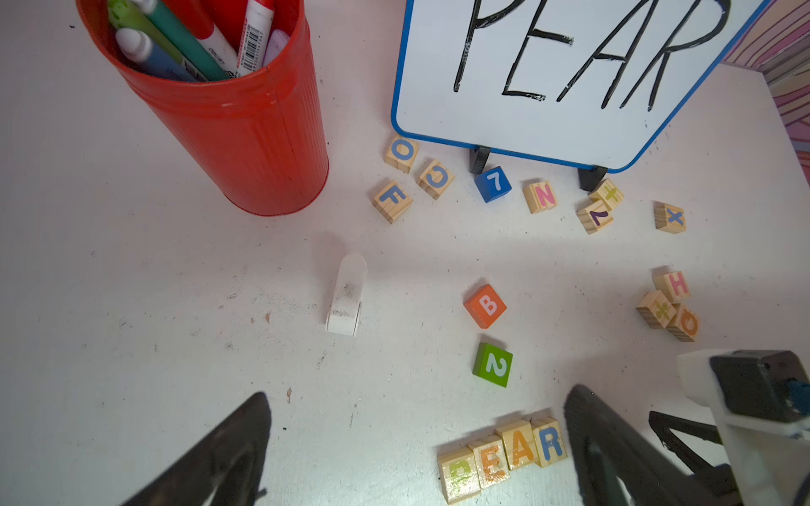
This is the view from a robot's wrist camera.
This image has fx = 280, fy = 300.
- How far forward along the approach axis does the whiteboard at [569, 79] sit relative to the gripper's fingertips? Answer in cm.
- 25.4cm
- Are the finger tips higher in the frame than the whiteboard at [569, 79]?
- No
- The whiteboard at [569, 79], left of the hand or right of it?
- Right
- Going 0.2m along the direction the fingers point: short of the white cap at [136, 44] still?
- No
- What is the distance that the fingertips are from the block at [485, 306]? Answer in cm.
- 20.1cm
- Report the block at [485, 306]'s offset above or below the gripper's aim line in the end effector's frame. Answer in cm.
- 8.6cm down
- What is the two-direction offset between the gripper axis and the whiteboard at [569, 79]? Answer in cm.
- 16.0cm right, 10.1cm up
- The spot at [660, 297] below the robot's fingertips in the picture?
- No
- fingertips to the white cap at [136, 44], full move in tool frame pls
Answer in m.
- 0.140m left, 0.110m up, 0.114m forward
